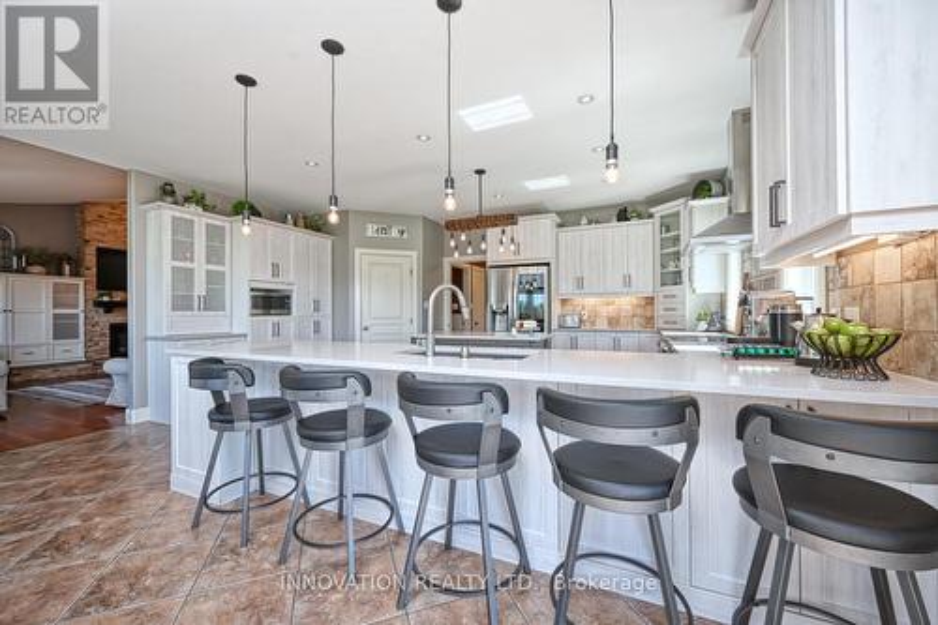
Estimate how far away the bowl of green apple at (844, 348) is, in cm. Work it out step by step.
Opposite edges: (799, 332), (886, 352)
Physical size ≈ 30.2 cm
Apparent size = √((886 − 799)² + (352 − 332)²) = 89 px
Focal length ≈ 410 px
Distance from the camera = focal length × physical size / apparent size = 410 × 30.2 / 89 = 139.1 cm
